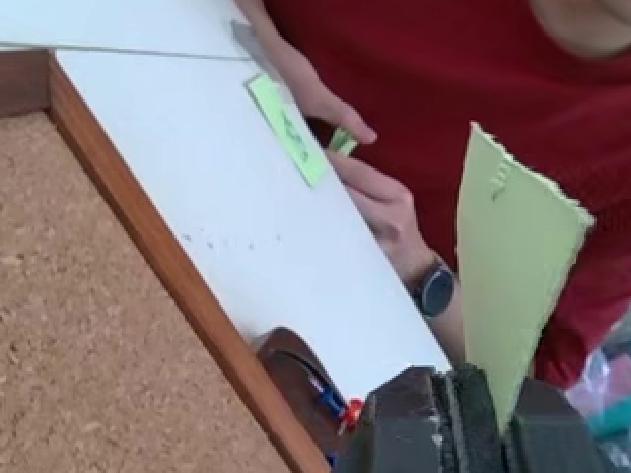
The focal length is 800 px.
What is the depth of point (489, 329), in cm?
9.2
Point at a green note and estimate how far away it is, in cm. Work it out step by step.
Location: (274, 104)
Endpoints: (258, 75), (319, 178)
Apparent size = √((319 - 258)² + (178 - 75)²) = 120 px
Physical size ≈ 8.3 cm
Distance from the camera = focal length · physical size / apparent size = 800 · 8.3 / 120 = 55.3 cm
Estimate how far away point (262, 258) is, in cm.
40.5
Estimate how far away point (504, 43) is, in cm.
63.8
